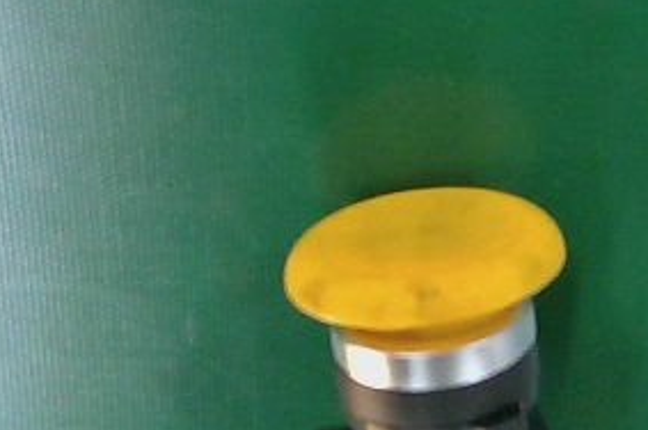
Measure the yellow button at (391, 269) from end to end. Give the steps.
Real span ≈ 4.1 cm
Edge pixels: (284, 276), (563, 260)
Apparent span = √((563 − 284)² + (276 − 260)²) = 279 px
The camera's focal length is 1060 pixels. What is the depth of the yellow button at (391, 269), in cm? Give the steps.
Depth = focal length × real span ÷ apparent span = 1060 × 4.1 ÷ 279 = 15.6 cm
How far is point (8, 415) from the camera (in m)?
0.173
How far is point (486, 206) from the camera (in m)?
0.163
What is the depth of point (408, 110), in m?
0.165
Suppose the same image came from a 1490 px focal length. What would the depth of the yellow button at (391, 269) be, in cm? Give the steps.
Depth = focal length × real span ÷ apparent span = 1490 × 4.1 ÷ 279 = 21.9 cm
